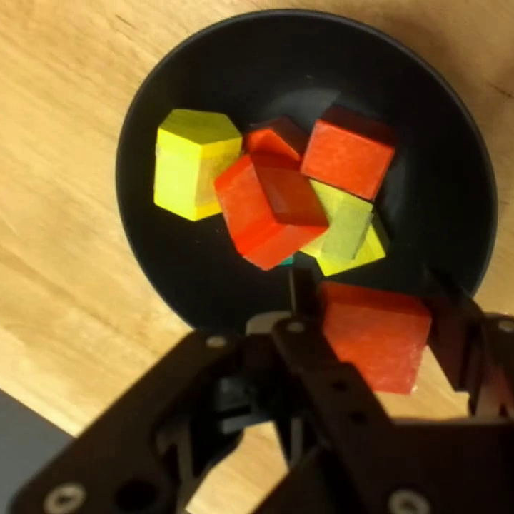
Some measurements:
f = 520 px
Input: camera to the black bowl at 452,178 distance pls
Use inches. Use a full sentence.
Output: In camera coordinates, the black bowl at 452,178 has a depth of 9.3 in.
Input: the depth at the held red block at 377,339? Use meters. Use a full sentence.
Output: The camera is separated from the held red block at 377,339 by 0.157 m.
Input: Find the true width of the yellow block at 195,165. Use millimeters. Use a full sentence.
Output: The physical width of the yellow block at 195,165 comes out to 32 mm.
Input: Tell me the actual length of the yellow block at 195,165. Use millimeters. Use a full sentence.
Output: Lengthwise, the yellow block at 195,165 comes in at around 52 mm.
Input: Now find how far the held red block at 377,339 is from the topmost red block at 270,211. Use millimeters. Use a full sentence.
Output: distance from the topmost red block at 270,211 to the held red block at 377,339 is roughly 83 mm
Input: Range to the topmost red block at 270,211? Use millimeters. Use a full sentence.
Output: Seen from the camera, the topmost red block at 270,211 lies at a depth of 219 mm.
